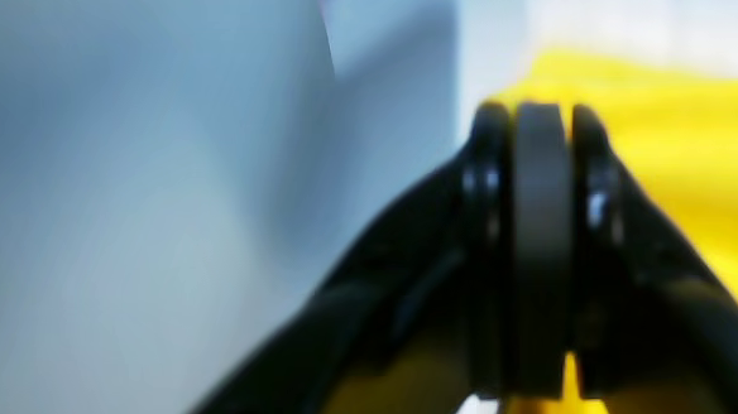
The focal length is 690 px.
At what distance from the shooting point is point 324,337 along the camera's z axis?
0.244 feet

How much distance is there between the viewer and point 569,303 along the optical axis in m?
0.09

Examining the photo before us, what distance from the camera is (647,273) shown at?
77 millimetres

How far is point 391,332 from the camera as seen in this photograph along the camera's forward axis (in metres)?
0.08

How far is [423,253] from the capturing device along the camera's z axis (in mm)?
87

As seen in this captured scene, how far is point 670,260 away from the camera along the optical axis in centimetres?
7.9

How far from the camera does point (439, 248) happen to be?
89 millimetres

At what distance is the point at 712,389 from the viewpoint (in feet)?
0.20

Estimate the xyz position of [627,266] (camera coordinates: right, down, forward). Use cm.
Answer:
(3.2, 0.7, 8.0)

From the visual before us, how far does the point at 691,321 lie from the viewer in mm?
68
